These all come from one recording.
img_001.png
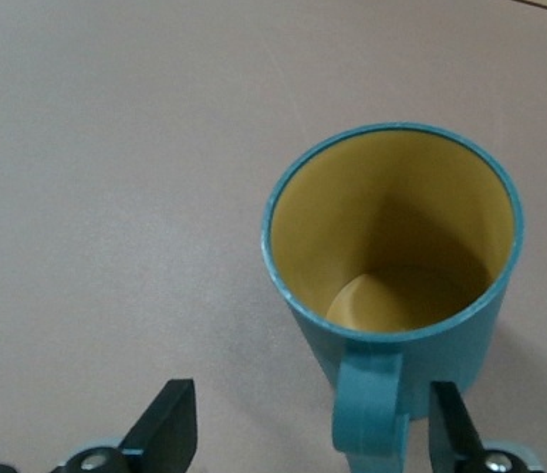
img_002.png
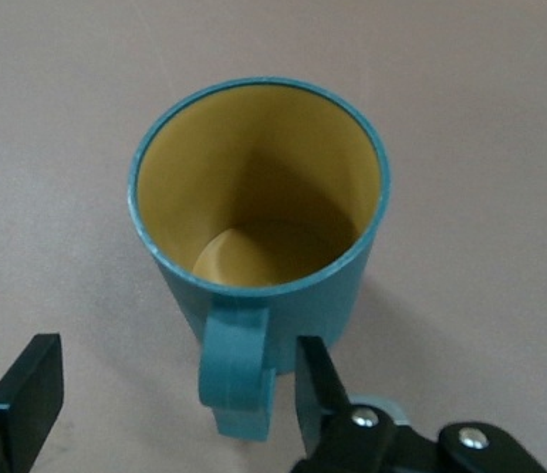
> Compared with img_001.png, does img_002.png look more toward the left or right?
Right.
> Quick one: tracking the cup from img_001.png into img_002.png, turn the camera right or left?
Left.
